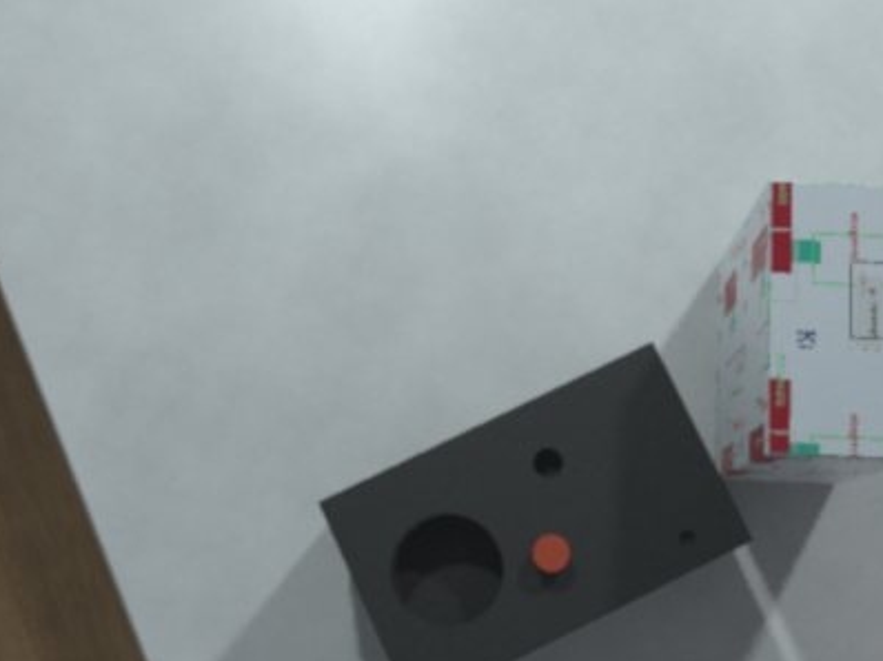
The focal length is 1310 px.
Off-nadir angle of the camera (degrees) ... 11
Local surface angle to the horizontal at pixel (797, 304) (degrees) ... 0
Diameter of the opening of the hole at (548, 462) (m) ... 0.012
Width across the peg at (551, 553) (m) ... 0.014
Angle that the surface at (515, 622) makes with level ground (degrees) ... 0
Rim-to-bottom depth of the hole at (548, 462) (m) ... 0.008
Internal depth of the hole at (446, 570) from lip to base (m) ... 0.020
